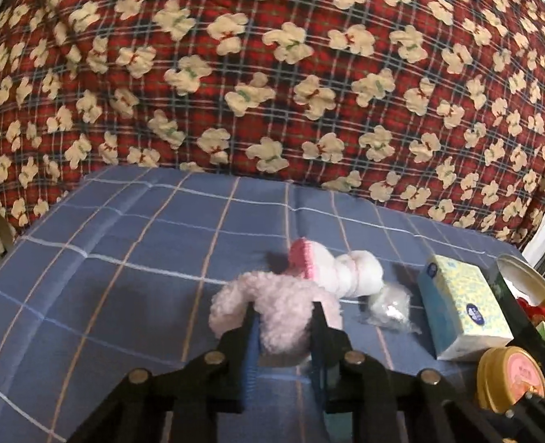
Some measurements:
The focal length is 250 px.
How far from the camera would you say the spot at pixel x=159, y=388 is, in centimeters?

6.3 centimeters

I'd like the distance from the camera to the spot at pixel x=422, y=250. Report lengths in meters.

0.378 meters

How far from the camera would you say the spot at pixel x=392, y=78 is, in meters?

0.342 meters

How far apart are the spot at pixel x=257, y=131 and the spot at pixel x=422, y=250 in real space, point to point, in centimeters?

34.9 centimeters

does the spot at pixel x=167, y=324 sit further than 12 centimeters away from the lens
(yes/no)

yes

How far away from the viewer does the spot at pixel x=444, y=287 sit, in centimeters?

21.9 centimeters

